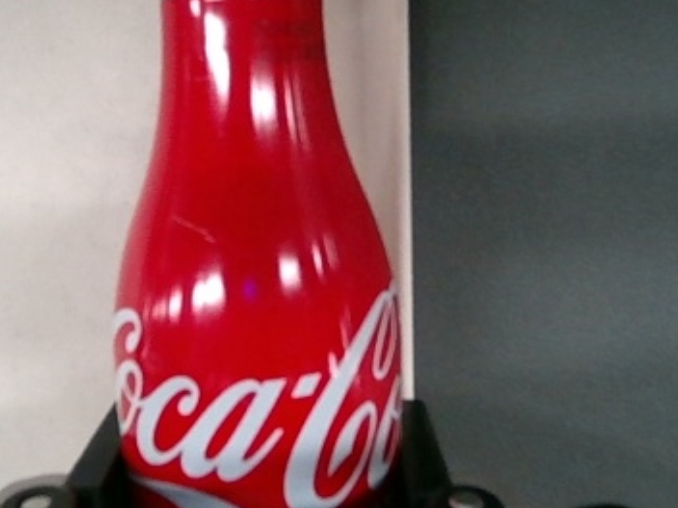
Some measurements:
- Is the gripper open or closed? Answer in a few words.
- Open, around the bottle.
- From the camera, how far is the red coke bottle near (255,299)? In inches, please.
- around 4.3 inches
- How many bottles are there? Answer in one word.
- One
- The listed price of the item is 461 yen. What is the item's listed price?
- The item's listed price is 461 yen.
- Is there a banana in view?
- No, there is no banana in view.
